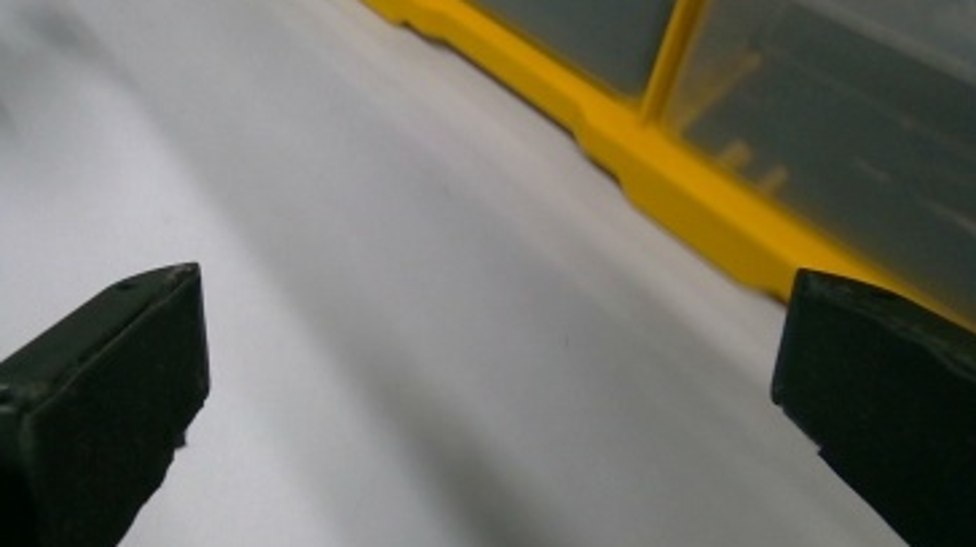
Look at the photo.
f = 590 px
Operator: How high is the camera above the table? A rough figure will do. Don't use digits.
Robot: seventeen centimetres
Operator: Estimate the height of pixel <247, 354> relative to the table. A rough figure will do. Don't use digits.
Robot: zero centimetres
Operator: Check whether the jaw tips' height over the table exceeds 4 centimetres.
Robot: yep
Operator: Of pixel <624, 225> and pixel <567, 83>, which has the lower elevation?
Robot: pixel <624, 225>
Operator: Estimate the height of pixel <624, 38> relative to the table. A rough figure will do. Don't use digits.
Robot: five centimetres
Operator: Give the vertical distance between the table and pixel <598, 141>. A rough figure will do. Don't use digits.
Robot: two centimetres
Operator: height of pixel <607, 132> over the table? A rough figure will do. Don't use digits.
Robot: two centimetres
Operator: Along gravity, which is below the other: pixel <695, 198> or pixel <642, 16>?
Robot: pixel <695, 198>
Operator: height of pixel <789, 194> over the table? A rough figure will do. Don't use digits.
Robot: three centimetres
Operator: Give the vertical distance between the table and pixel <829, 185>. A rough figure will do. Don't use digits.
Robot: four centimetres
